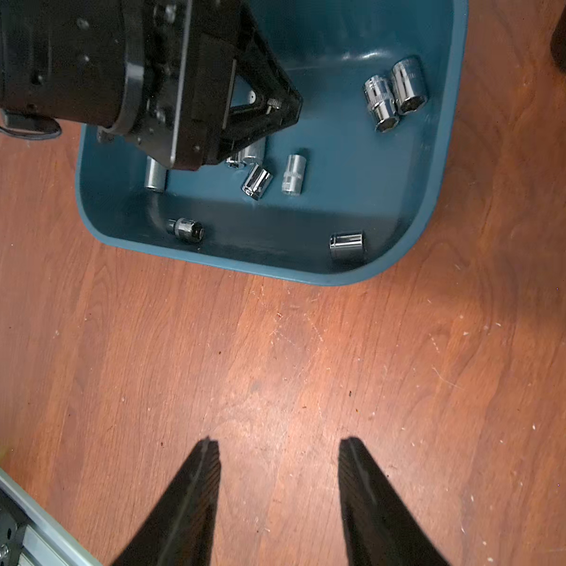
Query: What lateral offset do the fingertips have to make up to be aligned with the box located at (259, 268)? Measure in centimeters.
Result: left by 1.4 cm
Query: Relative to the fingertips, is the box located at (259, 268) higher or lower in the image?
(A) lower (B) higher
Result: (B) higher
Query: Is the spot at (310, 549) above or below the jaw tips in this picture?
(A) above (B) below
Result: (B) below
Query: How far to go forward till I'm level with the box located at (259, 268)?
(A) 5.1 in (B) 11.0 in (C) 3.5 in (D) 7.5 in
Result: (C) 3.5 in
